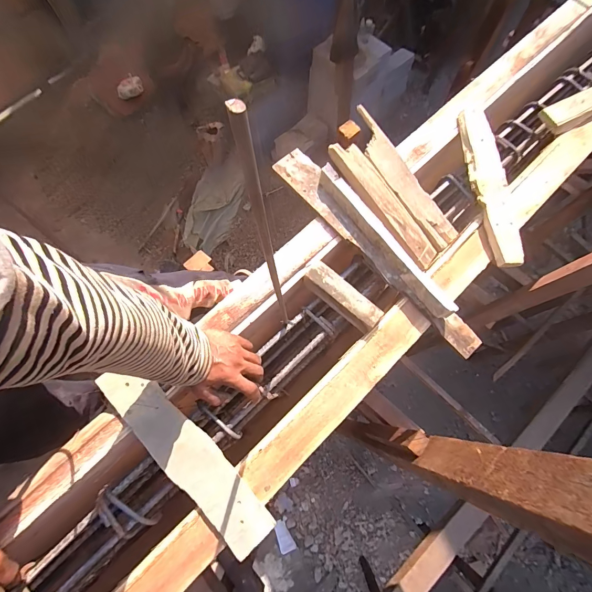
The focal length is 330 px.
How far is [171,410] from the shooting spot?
0.518 m

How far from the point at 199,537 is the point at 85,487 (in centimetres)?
22.6

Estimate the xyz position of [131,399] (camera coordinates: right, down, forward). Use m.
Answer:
(-0.261, 0.164, 0.519)

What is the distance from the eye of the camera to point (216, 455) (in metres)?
0.492

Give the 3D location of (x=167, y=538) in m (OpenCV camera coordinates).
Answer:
(-0.187, 0.353, 0.477)

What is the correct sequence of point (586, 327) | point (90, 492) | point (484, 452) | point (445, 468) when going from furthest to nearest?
1. point (586, 327)
2. point (90, 492)
3. point (445, 468)
4. point (484, 452)

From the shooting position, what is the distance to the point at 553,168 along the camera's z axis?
2.174 ft

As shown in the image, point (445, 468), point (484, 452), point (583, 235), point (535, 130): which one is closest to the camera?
point (484, 452)

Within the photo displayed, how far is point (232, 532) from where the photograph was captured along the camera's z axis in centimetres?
46.5

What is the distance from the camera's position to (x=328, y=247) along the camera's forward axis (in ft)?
1.995

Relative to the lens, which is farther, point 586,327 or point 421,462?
point 586,327

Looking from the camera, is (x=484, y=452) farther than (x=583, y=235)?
No

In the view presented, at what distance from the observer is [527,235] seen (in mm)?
1606

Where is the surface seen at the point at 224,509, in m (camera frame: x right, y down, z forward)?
(-0.102, 0.307, 0.473)

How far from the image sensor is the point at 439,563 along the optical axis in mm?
1457

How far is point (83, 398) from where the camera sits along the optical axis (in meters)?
0.825

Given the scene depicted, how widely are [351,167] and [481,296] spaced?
2.889ft

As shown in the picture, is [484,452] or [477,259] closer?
[484,452]

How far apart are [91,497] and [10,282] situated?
0.542 m

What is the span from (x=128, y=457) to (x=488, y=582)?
2.007 metres

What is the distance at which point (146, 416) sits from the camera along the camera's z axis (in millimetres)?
511

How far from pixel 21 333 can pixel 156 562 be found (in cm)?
44.2

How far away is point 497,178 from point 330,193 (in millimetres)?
323
